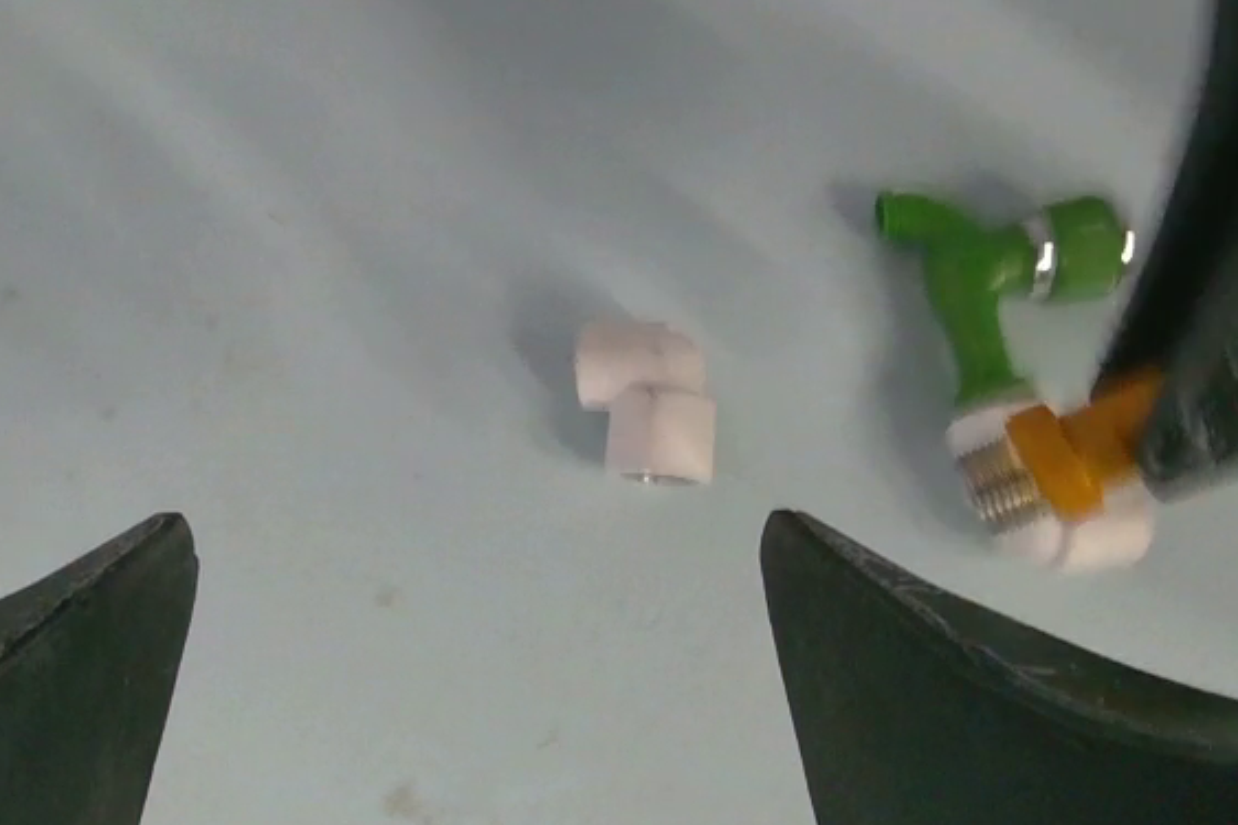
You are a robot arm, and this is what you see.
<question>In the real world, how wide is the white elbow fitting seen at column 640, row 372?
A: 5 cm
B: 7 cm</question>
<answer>A</answer>
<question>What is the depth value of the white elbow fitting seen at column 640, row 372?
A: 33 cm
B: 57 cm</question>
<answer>A</answer>
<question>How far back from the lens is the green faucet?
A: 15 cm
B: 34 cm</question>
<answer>B</answer>
